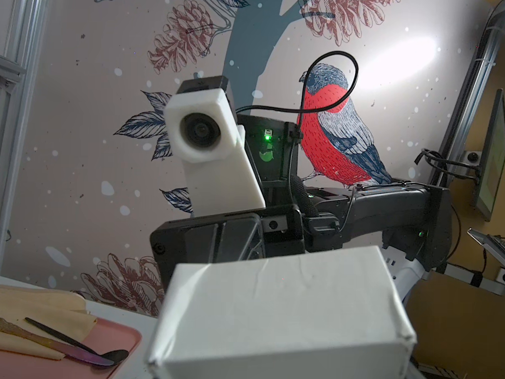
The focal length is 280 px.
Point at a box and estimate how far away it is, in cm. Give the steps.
Pixel: (283, 344)
Edge pixels: (152, 369), (414, 344)
Apparent size = sqrt((414 - 152)^2 + (369 - 344)^2) = 263 px
True size ≈ 6.7 cm
Depth = focal length * true size / apparent size = 280 * 6.7 / 263 = 7.1 cm
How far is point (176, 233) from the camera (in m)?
0.176
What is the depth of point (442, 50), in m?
0.706
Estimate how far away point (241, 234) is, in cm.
16.4
